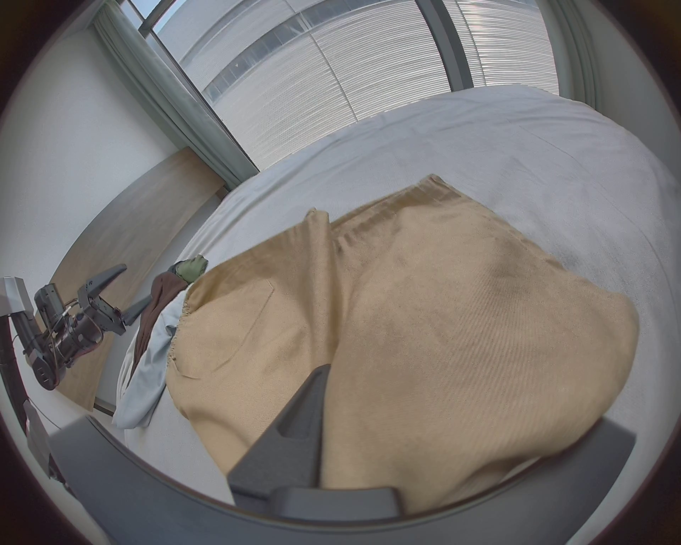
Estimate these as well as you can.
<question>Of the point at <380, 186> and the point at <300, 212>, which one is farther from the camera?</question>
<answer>point at <300, 212></answer>
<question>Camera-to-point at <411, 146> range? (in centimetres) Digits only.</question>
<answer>29.8</answer>
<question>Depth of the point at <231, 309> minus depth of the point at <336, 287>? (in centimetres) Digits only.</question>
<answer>5.4</answer>
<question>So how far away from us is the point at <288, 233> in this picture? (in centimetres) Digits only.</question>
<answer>22.2</answer>
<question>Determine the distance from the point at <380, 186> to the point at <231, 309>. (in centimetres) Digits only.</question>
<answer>27.0</answer>
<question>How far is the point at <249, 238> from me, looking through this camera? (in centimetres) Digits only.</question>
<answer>37.3</answer>
